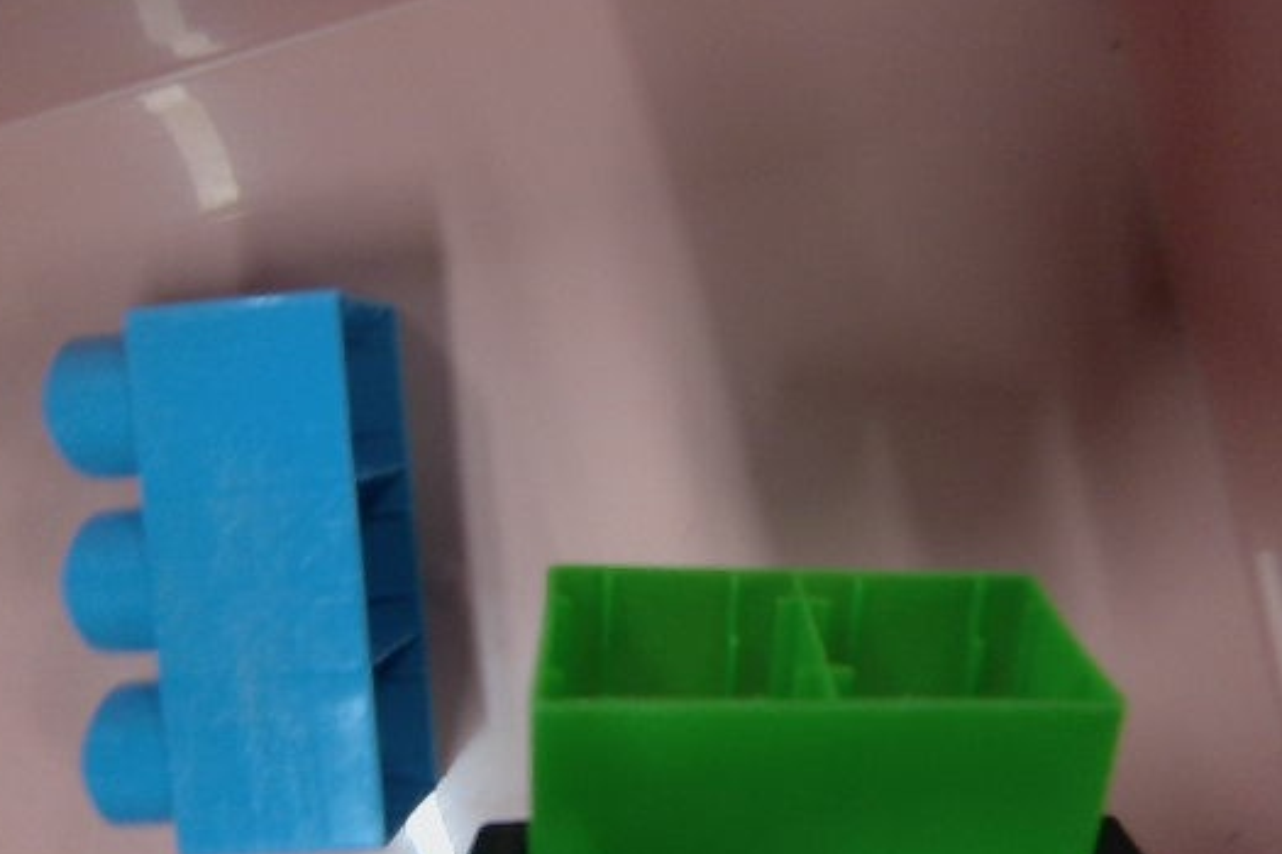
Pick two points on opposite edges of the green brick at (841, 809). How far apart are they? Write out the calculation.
Physical span ≈ 6.5 cm
Opposite edges: (534, 803), (1102, 815)
Apparent span = sqrt((1102 - 534)^2 + (815 - 803)^2) = 568 px
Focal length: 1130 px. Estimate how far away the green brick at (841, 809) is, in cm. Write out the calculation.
Depth = focal length * physical span / apparent span = 1130 * 6.5 / 568 = 12.9 cm
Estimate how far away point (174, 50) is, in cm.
20.9
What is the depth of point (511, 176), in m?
0.22
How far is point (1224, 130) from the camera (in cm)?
18.9
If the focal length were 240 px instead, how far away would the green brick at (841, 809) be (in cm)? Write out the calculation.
Depth = focal length * physical span / apparent span = 240 * 6.5 / 568 = 2.7 cm
